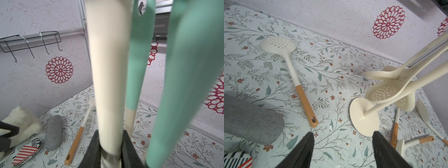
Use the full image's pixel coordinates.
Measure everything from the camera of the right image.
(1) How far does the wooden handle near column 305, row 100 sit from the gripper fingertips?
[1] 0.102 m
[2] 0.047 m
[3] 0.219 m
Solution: [3]
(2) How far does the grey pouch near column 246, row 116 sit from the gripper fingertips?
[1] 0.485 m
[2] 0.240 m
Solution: [2]
